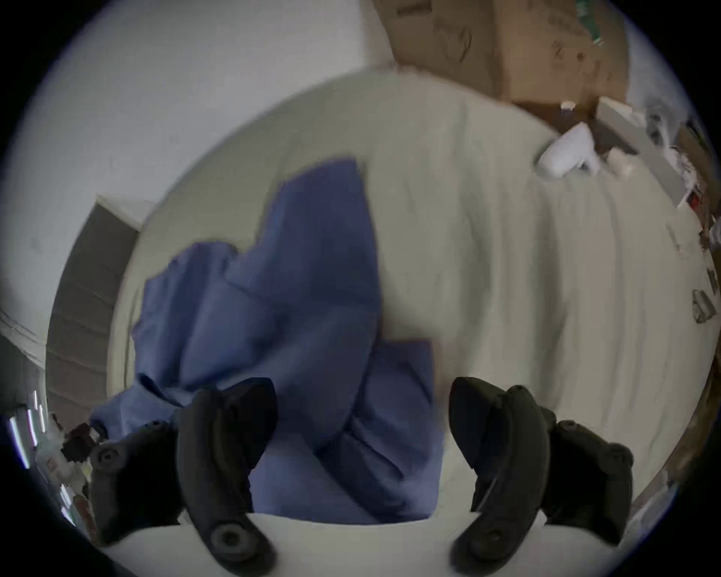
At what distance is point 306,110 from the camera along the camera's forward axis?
31.9 centimetres

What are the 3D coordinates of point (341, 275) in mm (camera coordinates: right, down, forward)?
(-10, -8, 121)

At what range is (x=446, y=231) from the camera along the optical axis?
0.144 meters

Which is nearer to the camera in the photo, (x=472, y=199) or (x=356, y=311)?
(x=356, y=311)

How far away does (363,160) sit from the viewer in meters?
0.199

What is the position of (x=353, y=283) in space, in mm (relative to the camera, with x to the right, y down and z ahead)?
(-4, -3, 122)

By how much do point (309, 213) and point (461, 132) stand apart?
7.51 inches

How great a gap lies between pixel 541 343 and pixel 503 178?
140 mm

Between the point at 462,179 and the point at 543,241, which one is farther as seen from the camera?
the point at 462,179

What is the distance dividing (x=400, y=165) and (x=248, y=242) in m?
0.176

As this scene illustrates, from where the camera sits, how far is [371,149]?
0.668 ft

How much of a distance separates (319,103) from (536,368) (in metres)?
0.512

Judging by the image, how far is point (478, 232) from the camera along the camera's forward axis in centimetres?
13.6

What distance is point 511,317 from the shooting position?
110 millimetres

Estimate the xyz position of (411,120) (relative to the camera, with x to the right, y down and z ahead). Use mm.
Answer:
(64, -211, 208)

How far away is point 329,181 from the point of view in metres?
0.178

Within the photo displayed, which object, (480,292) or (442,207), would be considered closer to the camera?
(480,292)

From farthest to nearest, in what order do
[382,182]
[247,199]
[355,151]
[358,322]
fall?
1. [247,199]
2. [355,151]
3. [382,182]
4. [358,322]

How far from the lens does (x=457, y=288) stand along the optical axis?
0.420ft

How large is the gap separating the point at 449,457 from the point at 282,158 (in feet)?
1.218

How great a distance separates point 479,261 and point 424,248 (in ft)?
0.130

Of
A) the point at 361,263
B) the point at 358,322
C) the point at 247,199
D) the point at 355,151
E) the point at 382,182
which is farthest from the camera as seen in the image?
the point at 247,199

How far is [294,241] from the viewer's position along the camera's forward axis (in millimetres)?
162
